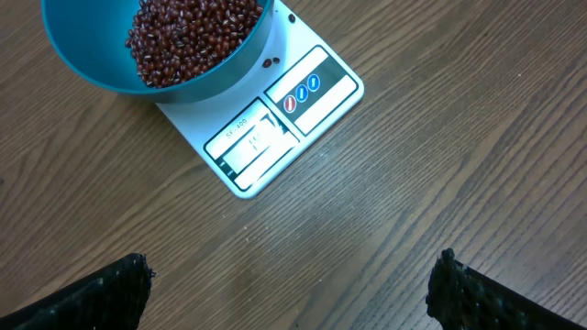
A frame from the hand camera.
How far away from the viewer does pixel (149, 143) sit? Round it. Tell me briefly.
Pixel (149, 143) has a depth from the camera of 29 cm.

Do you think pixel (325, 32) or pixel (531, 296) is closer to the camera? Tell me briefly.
In the comparison between pixel (325, 32) and pixel (531, 296), the closer to the camera is pixel (531, 296).

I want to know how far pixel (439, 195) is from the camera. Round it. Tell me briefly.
The depth of pixel (439, 195) is 26 cm.

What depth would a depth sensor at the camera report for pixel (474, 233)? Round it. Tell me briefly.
Pixel (474, 233) appears at a camera distance of 25 cm.

